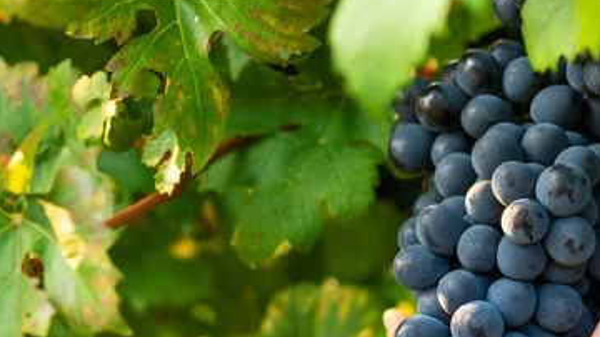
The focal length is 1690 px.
- how far away is the single grape at (564, 189) from the camera in this shot
I need it in metres. Roughly is fine.
- approx. 0.57 metres
- Can you tell if the surface at (534, 282) is closer to the camera than the surface at (149, 276)? Write 1 for yes and 0 for no.
- 1
- Estimate the camera's range to the surface at (154, 324). I need it in metres. Roughly is fine.
- approx. 0.92 metres
- Tell me how far it is between the surface at (534, 282) and the single grape at (564, 189). I need it in metres. Roughly is fine.
- approx. 0.04 metres
- Checking: how far is the surface at (149, 276) from the surface at (154, 324)? I need it in metres. Roughly is fine.
- approx. 0.07 metres
